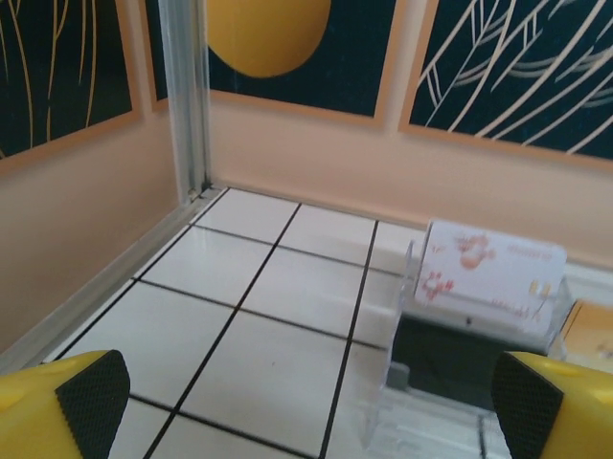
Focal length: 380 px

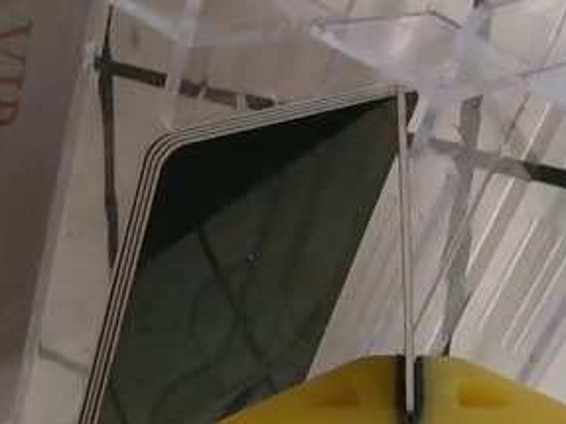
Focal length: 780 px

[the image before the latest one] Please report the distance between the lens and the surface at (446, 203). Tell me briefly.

Maybe 47.8 centimeters.

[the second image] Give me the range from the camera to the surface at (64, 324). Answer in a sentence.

It's roughly 25.5 centimeters from the lens.

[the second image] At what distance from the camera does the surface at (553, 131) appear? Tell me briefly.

Maybe 14.4 centimeters.

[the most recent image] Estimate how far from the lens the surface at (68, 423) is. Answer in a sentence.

I'd estimate 27.2 centimeters.

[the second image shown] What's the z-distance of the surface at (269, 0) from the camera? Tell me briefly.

About 17.0 centimeters.

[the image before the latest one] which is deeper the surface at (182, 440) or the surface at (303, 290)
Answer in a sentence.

I think the surface at (303, 290).

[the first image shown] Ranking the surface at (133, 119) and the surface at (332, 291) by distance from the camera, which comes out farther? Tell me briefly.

The surface at (133, 119), by depth.

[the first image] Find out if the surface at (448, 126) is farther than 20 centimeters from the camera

Yes.

